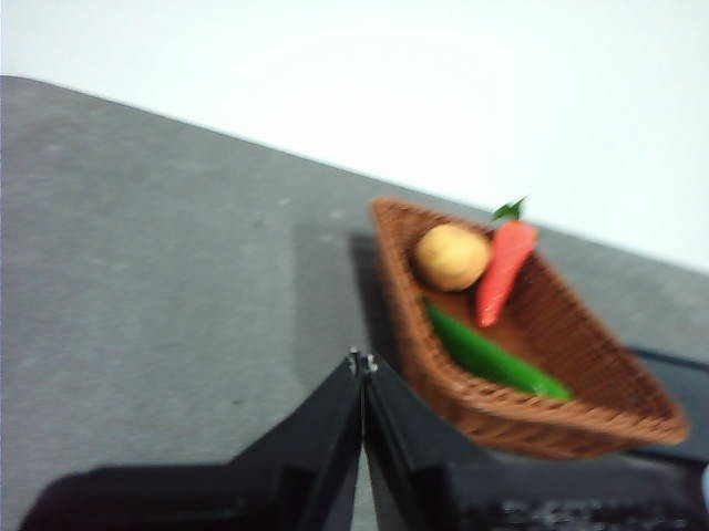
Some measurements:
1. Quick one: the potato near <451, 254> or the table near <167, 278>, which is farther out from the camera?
Probably the potato.
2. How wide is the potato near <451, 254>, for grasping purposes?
6.9 centimeters, roughly.
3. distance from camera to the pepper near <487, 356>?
Approximately 36.8 centimeters.
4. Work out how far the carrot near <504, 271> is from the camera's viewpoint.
About 48.8 centimeters.
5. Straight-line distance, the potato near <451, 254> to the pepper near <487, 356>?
Approximately 11.8 centimeters.
